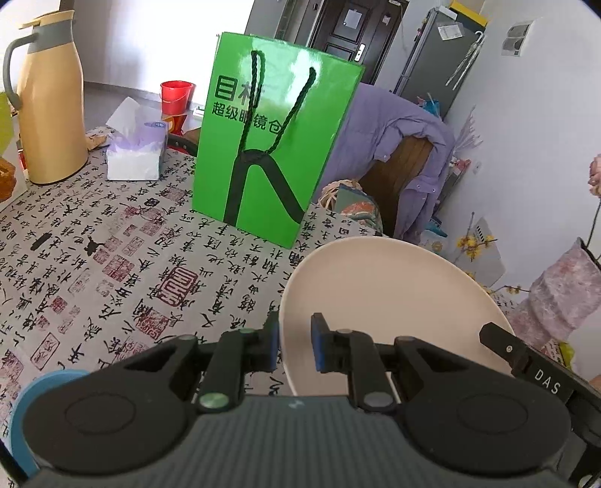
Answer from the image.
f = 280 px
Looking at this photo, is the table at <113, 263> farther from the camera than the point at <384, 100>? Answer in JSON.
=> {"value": false}
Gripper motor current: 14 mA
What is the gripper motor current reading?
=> The gripper motor current is 14 mA.
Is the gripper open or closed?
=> The gripper is open, with a gap between its two fingers.
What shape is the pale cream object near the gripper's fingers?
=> Round and flat
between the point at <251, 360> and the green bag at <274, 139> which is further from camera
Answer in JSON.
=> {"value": "green bag at <274, 139>"}
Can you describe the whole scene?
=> A black gripper reaches over a table covered with a cloth printed with Chinese writing and red seal marks. On the table are a green paper bag with black handles, a tan jug, a pack of tissues and a pale round object near the gripper. Behind it are a chair with a purple garment draped over it, a dark door and white walls.
